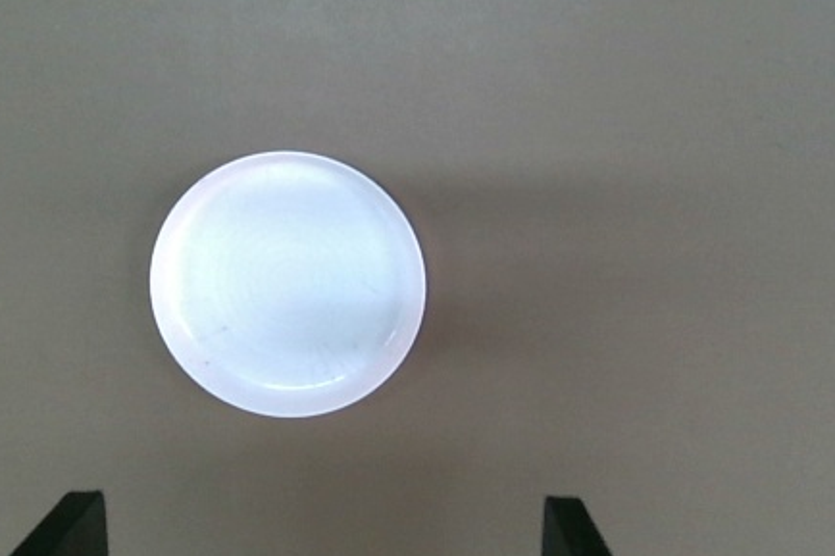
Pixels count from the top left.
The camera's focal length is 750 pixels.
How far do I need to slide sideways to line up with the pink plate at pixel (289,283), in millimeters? Best guess: 48 millimeters to the left.
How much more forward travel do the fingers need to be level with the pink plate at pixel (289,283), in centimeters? It's 35.3 centimeters.
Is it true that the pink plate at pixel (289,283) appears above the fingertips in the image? Yes.
